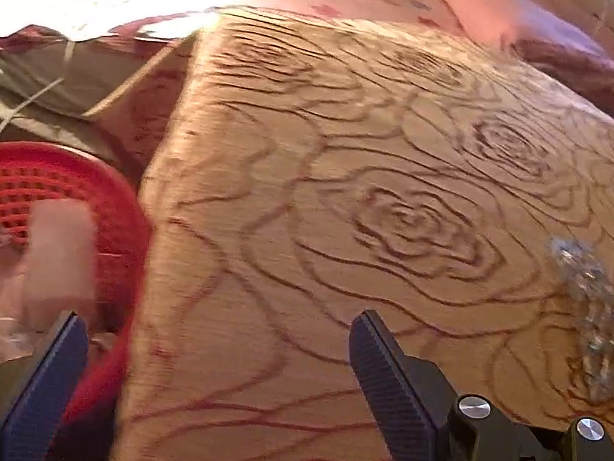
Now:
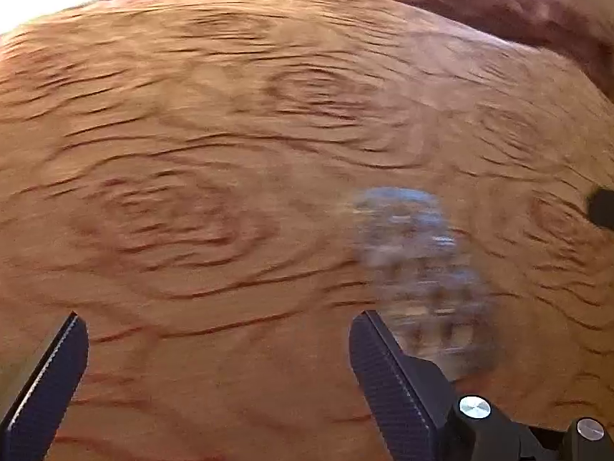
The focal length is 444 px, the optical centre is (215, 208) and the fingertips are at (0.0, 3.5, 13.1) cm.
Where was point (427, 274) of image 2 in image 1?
[603, 313]
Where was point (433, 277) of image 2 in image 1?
[606, 316]
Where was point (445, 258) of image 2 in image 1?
[612, 303]
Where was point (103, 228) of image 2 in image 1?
[379, 231]
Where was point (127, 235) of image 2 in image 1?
[401, 241]
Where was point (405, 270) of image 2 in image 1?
[592, 307]
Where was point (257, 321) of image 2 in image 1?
[500, 333]
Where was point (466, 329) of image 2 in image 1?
out of view
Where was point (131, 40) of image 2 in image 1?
[349, 59]
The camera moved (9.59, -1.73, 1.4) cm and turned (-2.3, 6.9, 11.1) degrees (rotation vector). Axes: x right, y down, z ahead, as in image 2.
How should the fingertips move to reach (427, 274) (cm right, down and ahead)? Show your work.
Same point in image 1: (603, 313)
Lens distortion: too large to triangulate
Depth ≈ 16.6 cm
Right of the camera ≈ 8.7 cm
Down from the camera ≈ 2.7 cm
From the fingertips = (right, down, depth) − fingertips = (8.7, 2.7, 16.6) − (0.0, 3.5, 13.1) = (8.7, -0.8, 3.5) cm
Between the fingers? no
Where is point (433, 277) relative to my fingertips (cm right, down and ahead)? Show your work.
Same point in image 1: (606, 316)
Lens distortion: too large to triangulate
Depth ≈ 16.5 cm
Right of the camera ≈ 9.0 cm
Down from the camera ≈ 2.8 cm
From the fingertips = (right, down, depth) − fingertips = (9.0, 2.8, 16.5) − (0.0, 3.5, 13.1) = (9.0, -0.7, 3.4) cm
Between the fingers? no
